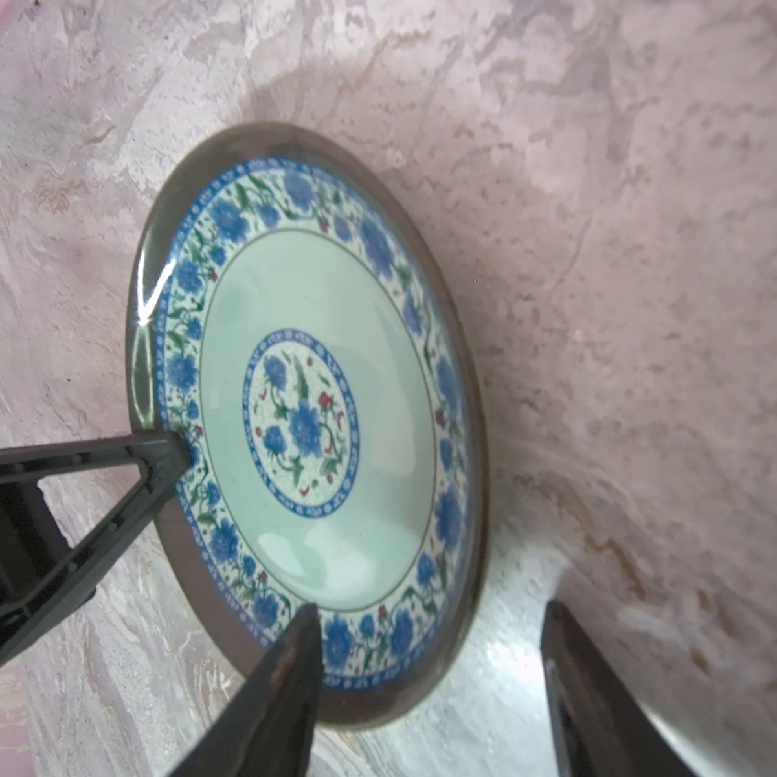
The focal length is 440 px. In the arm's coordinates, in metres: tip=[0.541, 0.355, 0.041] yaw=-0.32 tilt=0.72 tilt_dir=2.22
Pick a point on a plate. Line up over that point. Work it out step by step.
Plate: at (316, 376)
Spot straight below the gripper: (442, 612)
Offset right in the image ≈ -0.045 m
Offset up in the image ≈ 0.048 m
Image right, in the arm's axes = (cos(yaw), sin(yaw)) = (cos(-0.32), sin(-0.32)) = (0.949, -0.315)
Image up, in the arm's axes = (-sin(yaw), cos(yaw)) = (0.315, 0.949)
Move = offset right · image right + offset up · image up = -0.045 · (0.949, -0.315) + 0.048 · (0.315, 0.949) = (-0.028, 0.060) m
Target = tip + move = (0.541, 0.355) + (-0.028, 0.060) = (0.513, 0.415) m
Distance to move = √((-0.028)² + 0.060²) = 0.066 m
Lined up before the move (within 0.02 m)? 0.066 ≥ 0.02, so no
